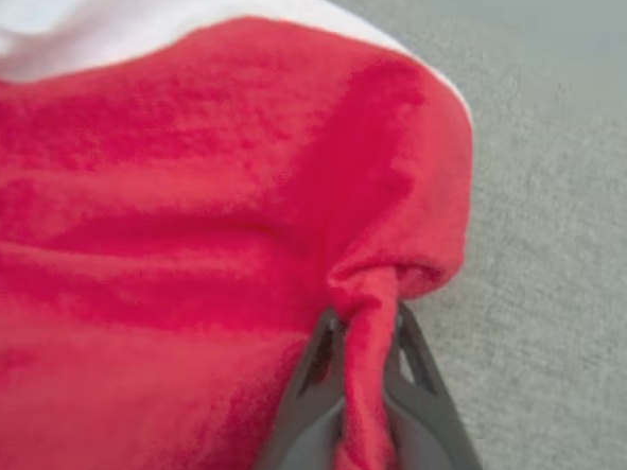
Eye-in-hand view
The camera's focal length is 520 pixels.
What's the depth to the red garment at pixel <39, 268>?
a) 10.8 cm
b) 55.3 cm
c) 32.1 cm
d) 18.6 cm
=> a)
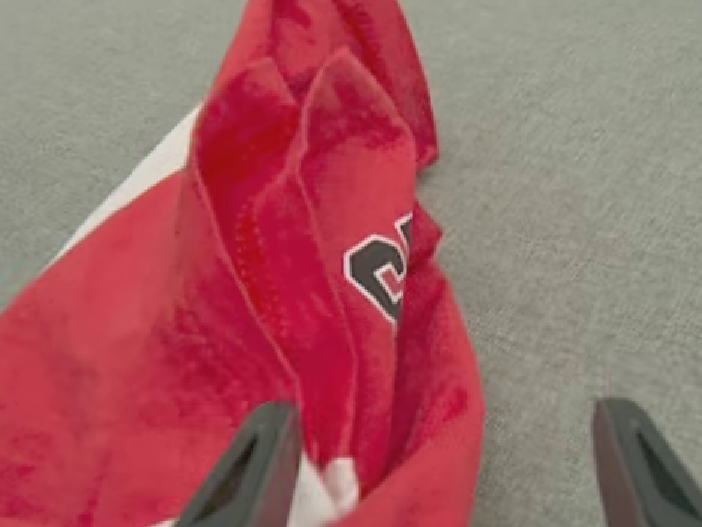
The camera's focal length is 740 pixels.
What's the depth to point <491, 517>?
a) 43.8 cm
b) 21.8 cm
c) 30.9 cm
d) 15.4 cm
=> d)
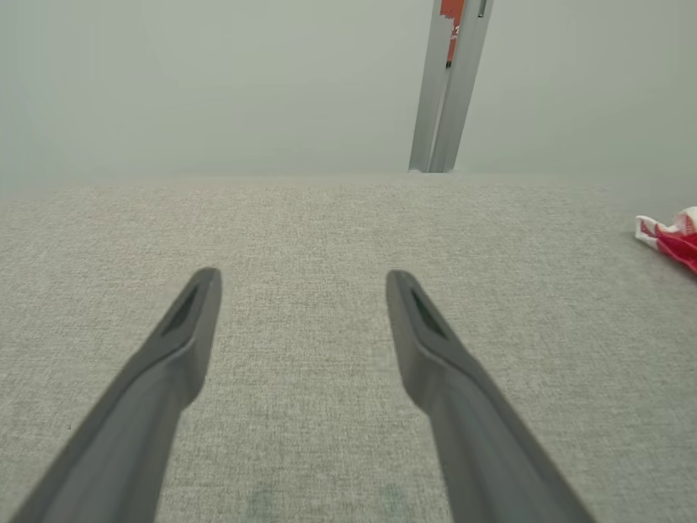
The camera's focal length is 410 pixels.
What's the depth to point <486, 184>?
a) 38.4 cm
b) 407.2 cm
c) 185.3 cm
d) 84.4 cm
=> a)
